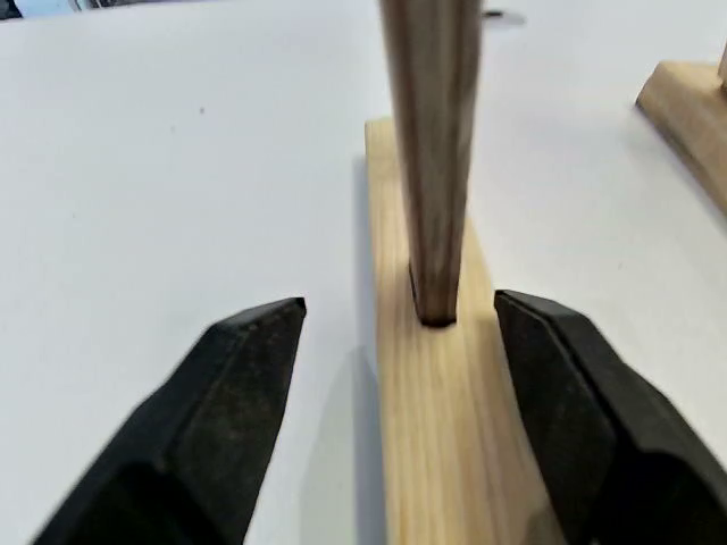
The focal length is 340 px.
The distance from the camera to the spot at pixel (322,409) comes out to 4.2 inches.
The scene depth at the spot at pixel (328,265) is 5.6 inches.
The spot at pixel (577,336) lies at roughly 2.6 inches from the camera.
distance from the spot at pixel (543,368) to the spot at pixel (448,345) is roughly 1.0 inches
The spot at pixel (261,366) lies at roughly 2.9 inches from the camera.
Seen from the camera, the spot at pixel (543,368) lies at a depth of 2.8 inches.
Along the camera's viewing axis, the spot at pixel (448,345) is 3.6 inches out.
